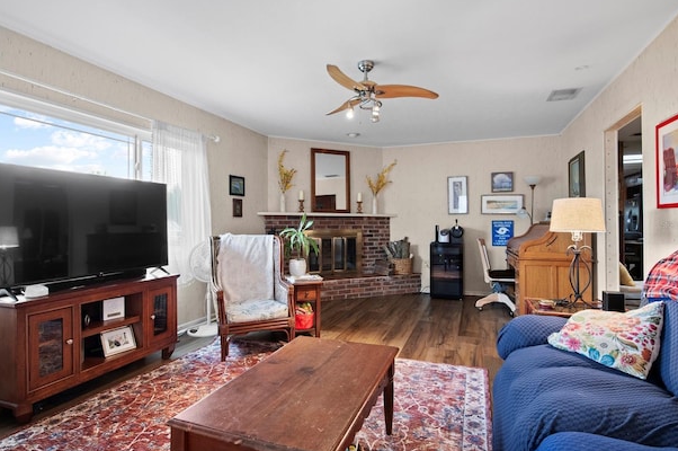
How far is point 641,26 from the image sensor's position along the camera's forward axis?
2.22m

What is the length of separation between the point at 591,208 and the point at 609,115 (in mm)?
1365

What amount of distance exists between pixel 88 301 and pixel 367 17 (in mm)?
2573

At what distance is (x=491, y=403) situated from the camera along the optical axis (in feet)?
7.15

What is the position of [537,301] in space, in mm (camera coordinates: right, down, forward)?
(1541, 589, 2690)

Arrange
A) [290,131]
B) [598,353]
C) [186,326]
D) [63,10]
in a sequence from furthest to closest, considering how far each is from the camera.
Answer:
1. [290,131]
2. [186,326]
3. [63,10]
4. [598,353]

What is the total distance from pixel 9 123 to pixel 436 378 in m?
3.44

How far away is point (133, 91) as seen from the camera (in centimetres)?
308

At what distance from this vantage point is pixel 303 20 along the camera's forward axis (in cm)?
217

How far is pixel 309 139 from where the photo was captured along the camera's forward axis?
17.4 ft

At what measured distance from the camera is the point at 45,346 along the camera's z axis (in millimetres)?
2093

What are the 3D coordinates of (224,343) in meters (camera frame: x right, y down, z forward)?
(-0.93, 0.96, 2.85)

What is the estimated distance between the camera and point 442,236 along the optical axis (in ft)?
17.2

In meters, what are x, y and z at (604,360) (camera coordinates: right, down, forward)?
(1.21, 0.61, 1.58)

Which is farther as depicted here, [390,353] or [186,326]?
[186,326]

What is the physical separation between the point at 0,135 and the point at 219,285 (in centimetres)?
180

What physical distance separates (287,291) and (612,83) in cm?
343

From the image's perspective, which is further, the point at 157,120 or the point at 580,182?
the point at 580,182

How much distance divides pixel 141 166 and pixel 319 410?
2.93 m

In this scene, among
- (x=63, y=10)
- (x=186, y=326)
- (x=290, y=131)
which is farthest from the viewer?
(x=290, y=131)

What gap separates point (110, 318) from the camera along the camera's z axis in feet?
8.35

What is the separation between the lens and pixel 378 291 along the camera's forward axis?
5361mm

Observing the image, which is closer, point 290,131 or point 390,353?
point 390,353
